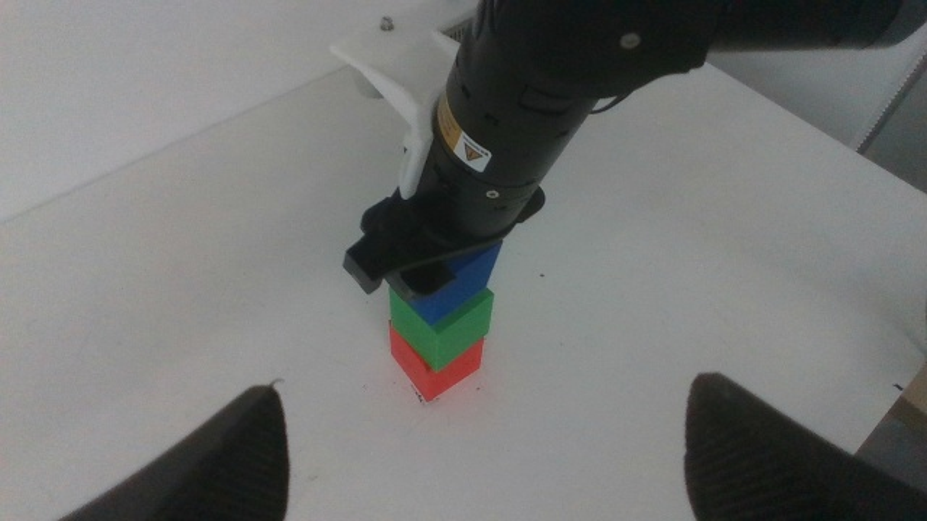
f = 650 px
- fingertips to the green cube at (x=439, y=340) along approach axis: 272 mm
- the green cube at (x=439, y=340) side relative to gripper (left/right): left
